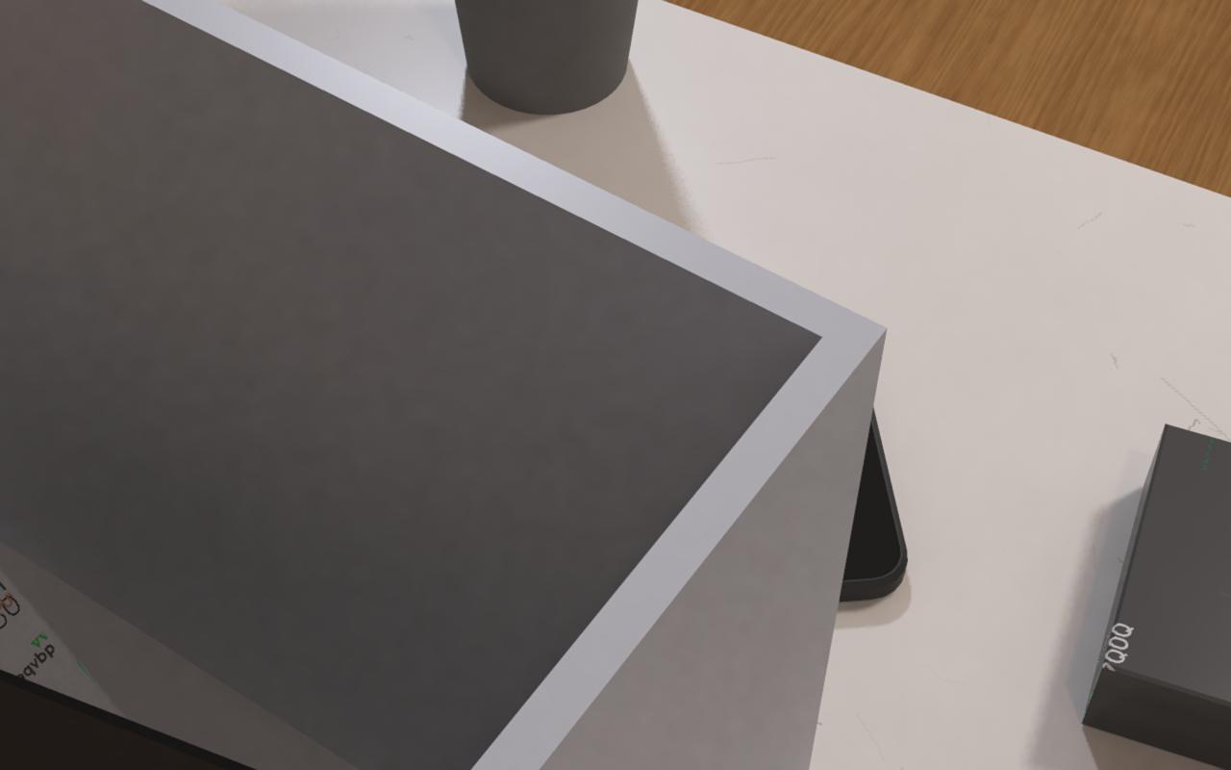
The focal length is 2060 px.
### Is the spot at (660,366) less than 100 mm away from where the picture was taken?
nope

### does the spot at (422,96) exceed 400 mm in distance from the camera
yep

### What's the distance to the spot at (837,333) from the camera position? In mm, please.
~278 mm

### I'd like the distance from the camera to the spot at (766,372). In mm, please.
~290 mm

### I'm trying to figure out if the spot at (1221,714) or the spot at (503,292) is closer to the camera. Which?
the spot at (503,292)

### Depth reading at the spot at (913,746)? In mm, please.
~488 mm

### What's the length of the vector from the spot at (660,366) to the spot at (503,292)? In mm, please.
~28 mm

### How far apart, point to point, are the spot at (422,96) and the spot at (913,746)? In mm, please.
~259 mm

